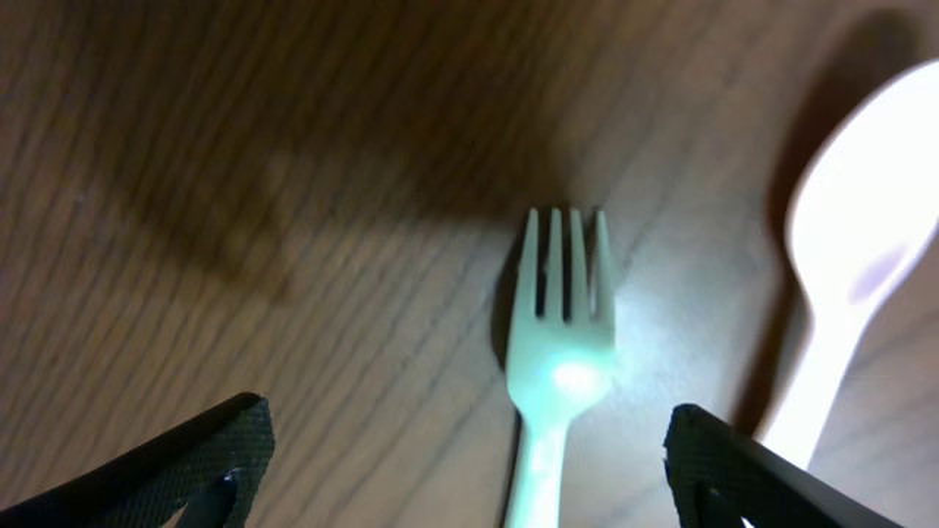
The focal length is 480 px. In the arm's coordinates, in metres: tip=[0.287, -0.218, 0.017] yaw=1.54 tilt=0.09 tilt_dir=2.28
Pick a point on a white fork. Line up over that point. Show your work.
White fork: pixel (562, 358)
Going straight down, the gripper lands at: (457, 356)
Offset right in the picture ~ 0.024 m
Offset up in the picture ~ 0.007 m
Picture right, in the arm's axes = (cos(yaw), sin(yaw)) = (cos(1.54), sin(1.54)) = (0.031, 1.000)
Picture up, in the arm's axes = (-sin(yaw), cos(yaw)) = (-1.000, 0.031)
Move = offset right * picture right + offset up * picture up = 0.024 * (0.031, 1.000) + 0.007 * (-1.000, 0.031) = (-0.006, 0.024) m
Target = tip + move = (0.287, -0.218) + (-0.006, 0.024) = (0.281, -0.194) m
Length of the move = sqrt((-0.006)**2 + 0.024**2) = 0.025 m
Lined up already (within 0.02 m)? 0.025 >= 0.02, so no
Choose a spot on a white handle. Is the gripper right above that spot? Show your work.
White handle: pixel (539, 459)
Going straight down, the gripper lands at: (457, 356)
Offset right in the picture ~ 0.022 m
Offset up in the picture ~ -0.031 m
Picture right, in the arm's axes = (cos(yaw), sin(yaw)) = (cos(1.54), sin(1.54)) = (0.031, 1.000)
Picture up, in the arm's axes = (-sin(yaw), cos(yaw)) = (-1.000, 0.031)
Move = offset right * picture right + offset up * picture up = 0.022 * (0.031, 1.000) + (-0.031) * (-1.000, 0.031) = (0.032, 0.021) m
Target = tip + move = (0.287, -0.218) + (0.032, 0.021) = (0.319, -0.197) m
Length of the move = sqrt(0.032**2 + 0.021**2) = 0.038 m
Lined up (within 0.02 m)? 0.038 >= 0.02, so no
